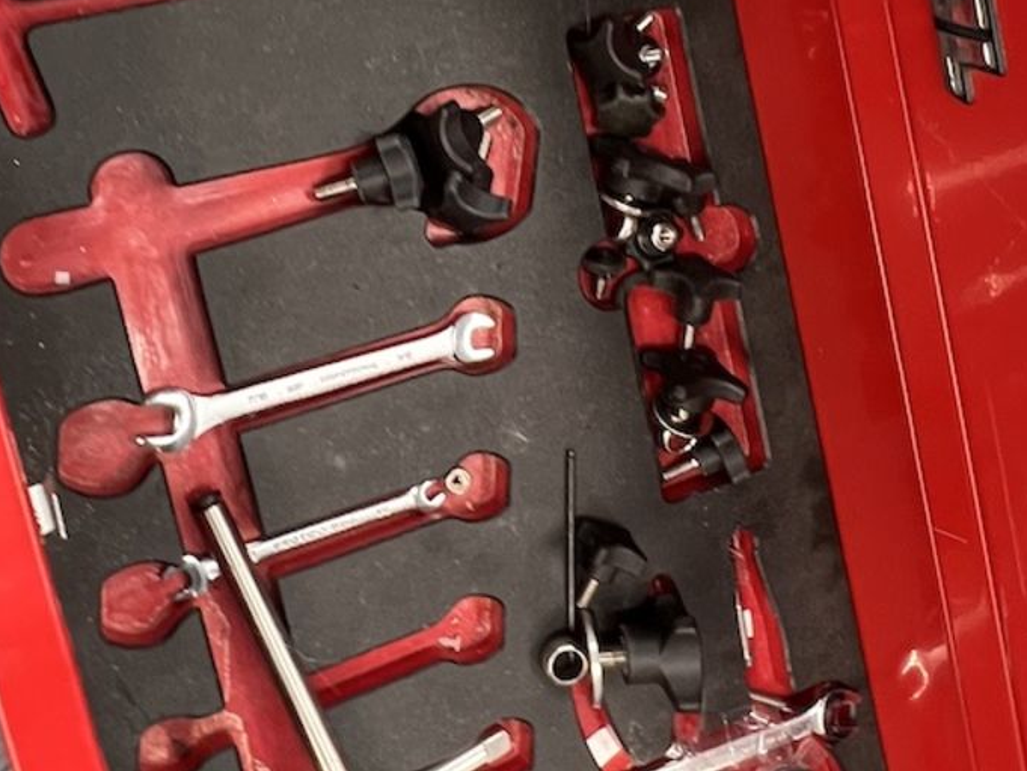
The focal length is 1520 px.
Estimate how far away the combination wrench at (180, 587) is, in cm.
69.6
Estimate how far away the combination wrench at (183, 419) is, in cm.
66.4
